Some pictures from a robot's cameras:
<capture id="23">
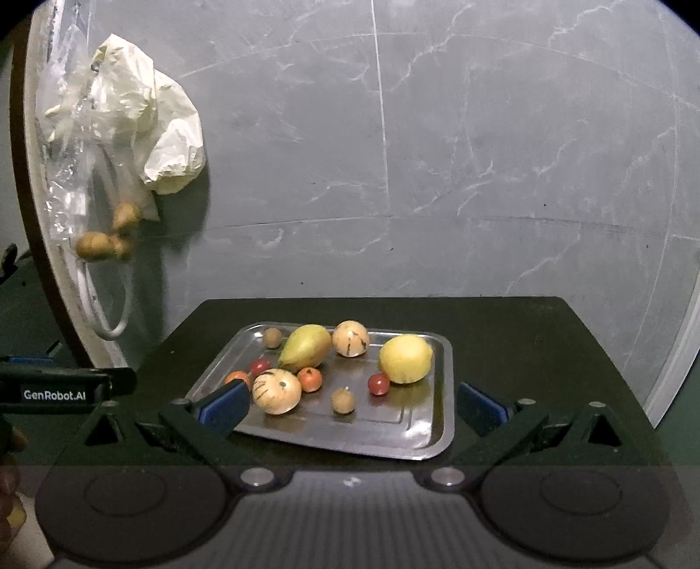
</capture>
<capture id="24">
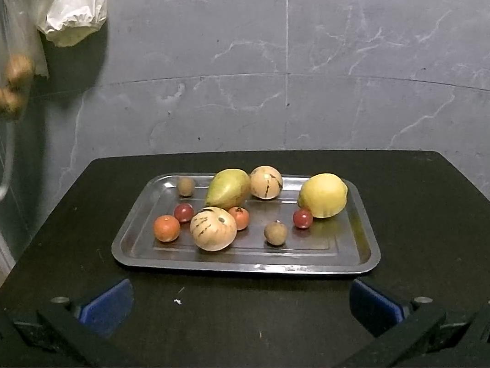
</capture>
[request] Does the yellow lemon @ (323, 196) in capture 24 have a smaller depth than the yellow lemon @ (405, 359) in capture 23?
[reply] no
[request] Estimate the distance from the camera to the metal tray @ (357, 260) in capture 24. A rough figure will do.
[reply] 15 inches
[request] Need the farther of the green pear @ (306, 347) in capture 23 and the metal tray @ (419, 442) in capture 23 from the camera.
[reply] the green pear
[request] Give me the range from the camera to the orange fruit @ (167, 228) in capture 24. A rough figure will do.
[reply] 16 inches
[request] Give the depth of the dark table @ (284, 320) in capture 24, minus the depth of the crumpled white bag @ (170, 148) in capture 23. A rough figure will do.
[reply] -5 inches
